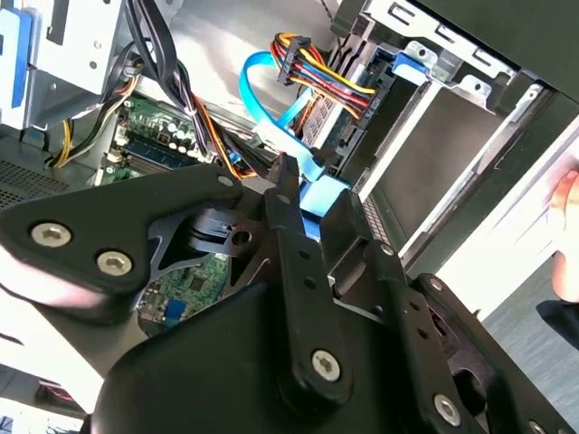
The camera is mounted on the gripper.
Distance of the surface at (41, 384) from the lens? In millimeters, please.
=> 315 millimeters
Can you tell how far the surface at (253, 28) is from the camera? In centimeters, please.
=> 30.8 centimeters
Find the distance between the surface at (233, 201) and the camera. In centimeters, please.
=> 11.1 centimeters
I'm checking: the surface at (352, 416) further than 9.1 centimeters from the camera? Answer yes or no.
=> No
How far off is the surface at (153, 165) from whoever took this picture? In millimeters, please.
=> 343 millimeters
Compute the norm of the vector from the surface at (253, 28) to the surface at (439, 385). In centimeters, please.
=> 31.3 centimeters
